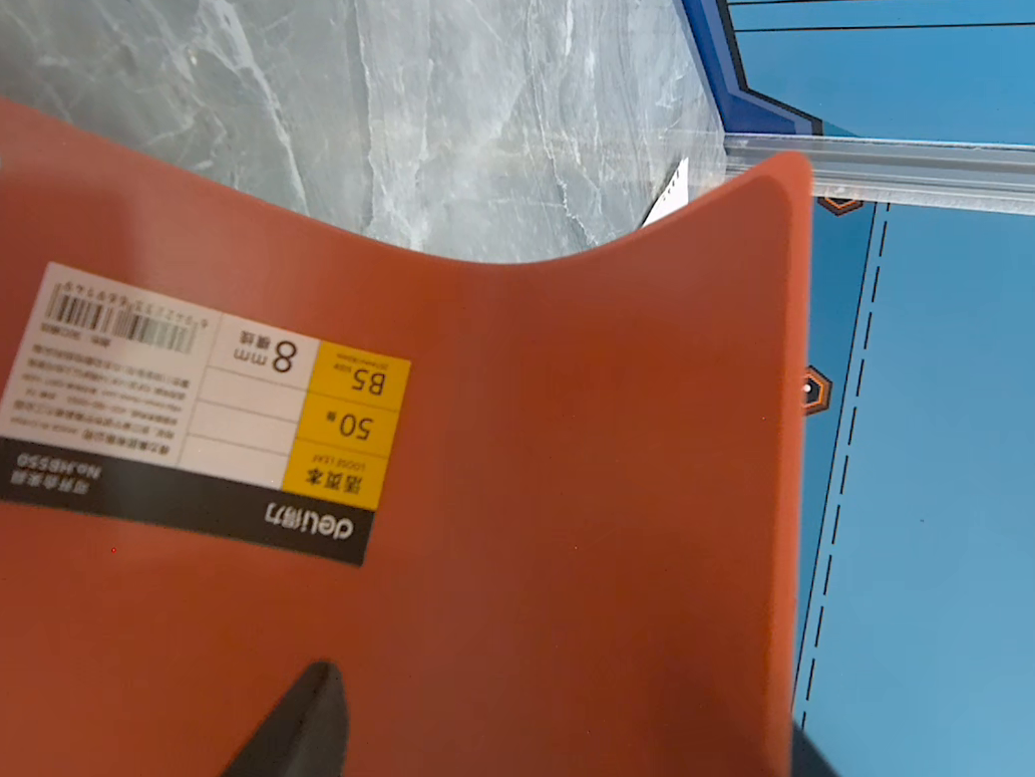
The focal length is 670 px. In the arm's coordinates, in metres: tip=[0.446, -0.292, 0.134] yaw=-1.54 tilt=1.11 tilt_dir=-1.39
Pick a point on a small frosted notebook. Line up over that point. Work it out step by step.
Small frosted notebook: at (194, 445)
Where the gripper would land: (205, 555)
Gap right in the image ≈ 0.006 m
Gap up in the image ≈ 0.016 m
Image right, in the arm's axes = (cos(yaw), sin(yaw)) = (cos(-1.54), sin(-1.54)) = (0.031, -1.000)
Image up, in the arm's axes = (-sin(yaw), cos(yaw)) = (1.000, 0.031)
Move = gap right · image right + gap up · image up = 0.006 · (0.031, -1.000) + 0.016 · (1.000, 0.031) = (0.016, -0.006) m
Target = tip + move = (0.446, -0.292) + (0.016, -0.006) = (0.462, -0.298) m
Length of the move = √(0.016² + (-0.006)²) = 0.017 m
Lined up before moving (within 0.02 m)? 0.017 < 0.02, so yes
